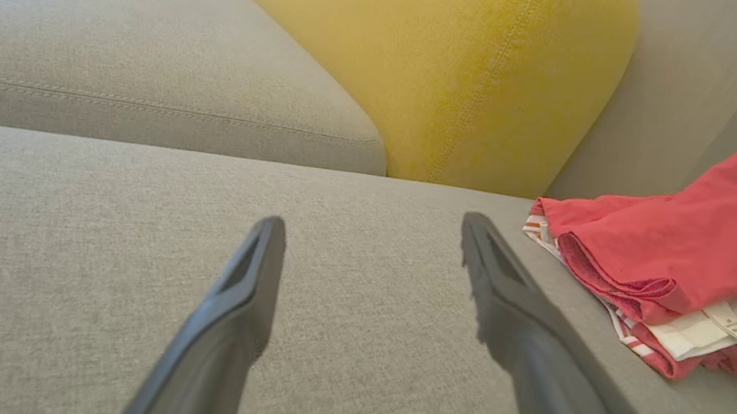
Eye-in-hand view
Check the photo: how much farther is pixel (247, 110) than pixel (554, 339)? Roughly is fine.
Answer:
about 0.44 m
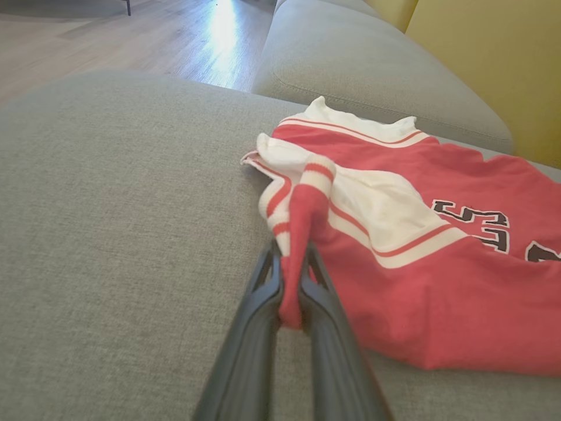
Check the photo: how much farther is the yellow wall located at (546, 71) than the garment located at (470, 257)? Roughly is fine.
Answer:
about 0.41 m
